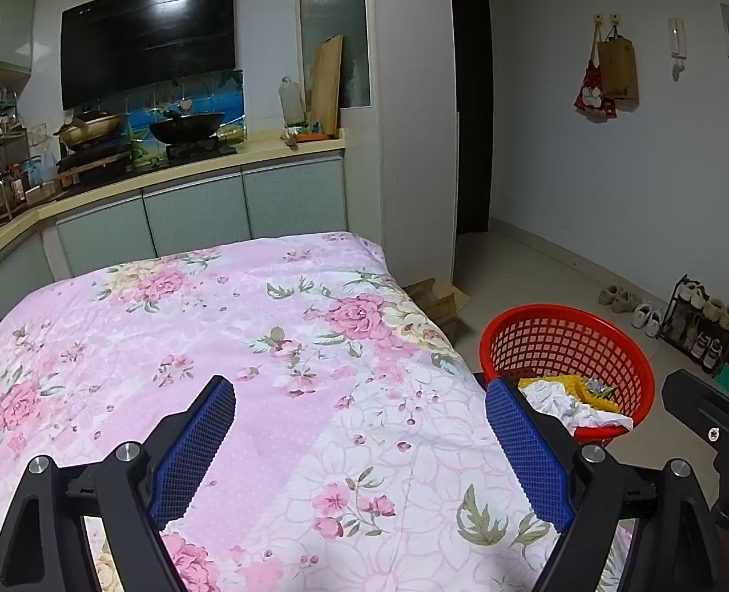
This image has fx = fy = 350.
**Work out how far the kitchen counter at (176, 177) is from the camera's viewpoint.**
1.009 m.

**How much is the distance from the kitchen counter at (176, 177) to the pink floral cloth at (222, 365)?**
0.974 m.

**depth of the pink floral cloth at (222, 365)**
0.309 m.

**Which lies at a shorter distance from the camera: the spot at (55, 256) or the spot at (252, 128)?**
The spot at (55, 256).

**Roughly how far is the spot at (222, 96) from the spot at (499, 142) in the actual scene?**
1.802 m.

